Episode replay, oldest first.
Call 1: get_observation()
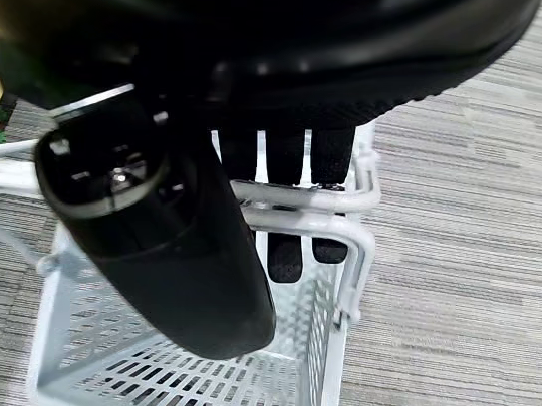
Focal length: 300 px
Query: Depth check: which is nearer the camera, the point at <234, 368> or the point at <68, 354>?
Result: the point at <68, 354>
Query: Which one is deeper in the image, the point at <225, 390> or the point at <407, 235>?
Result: the point at <407, 235>
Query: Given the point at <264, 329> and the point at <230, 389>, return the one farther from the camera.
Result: the point at <230, 389>
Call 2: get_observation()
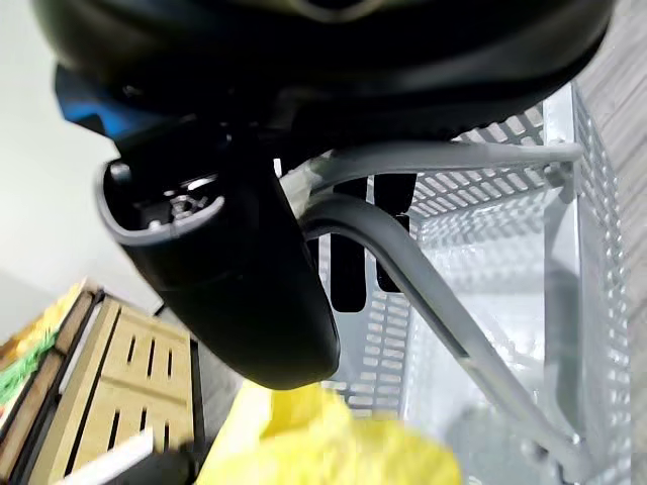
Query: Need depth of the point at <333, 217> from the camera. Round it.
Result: 8 cm
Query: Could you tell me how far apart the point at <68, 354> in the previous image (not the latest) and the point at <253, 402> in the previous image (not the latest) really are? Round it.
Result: 17 cm
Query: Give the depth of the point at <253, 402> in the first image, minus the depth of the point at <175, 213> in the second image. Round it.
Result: 23 cm
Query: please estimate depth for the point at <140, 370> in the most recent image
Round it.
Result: 122 cm
